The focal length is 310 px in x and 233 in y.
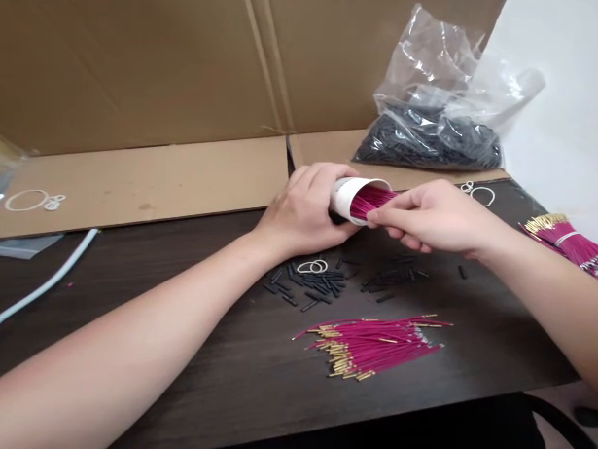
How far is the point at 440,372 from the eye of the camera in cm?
26.9

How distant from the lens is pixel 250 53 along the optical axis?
0.408 metres

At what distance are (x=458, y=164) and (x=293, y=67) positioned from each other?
0.294 m

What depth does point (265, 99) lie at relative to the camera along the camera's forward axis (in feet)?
1.547

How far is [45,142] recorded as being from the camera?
0.528 m

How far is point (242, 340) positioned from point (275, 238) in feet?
0.439

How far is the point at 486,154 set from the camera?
1.322 feet

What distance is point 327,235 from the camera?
1.157ft

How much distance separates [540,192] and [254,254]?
1.315 feet

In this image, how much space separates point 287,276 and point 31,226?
1.113 feet

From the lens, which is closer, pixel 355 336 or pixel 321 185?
pixel 355 336

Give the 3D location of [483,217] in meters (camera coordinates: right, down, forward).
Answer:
(0.155, -0.008, 0.238)

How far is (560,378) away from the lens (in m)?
0.251

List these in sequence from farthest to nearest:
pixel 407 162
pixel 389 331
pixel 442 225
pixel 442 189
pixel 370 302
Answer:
1. pixel 407 162
2. pixel 370 302
3. pixel 389 331
4. pixel 442 189
5. pixel 442 225

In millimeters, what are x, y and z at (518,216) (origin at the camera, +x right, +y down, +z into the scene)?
(315, -15, 396)

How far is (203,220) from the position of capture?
17.13 inches

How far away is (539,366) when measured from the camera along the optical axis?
0.848 feet

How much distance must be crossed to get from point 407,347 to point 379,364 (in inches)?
1.30

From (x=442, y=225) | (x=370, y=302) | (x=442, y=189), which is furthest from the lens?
(x=370, y=302)

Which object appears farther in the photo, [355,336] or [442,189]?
[355,336]

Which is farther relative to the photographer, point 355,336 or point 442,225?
point 355,336

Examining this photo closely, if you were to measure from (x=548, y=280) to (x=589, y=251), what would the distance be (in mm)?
155

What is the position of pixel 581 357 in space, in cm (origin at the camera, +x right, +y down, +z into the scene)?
(23.0, 14.5, 21.9)
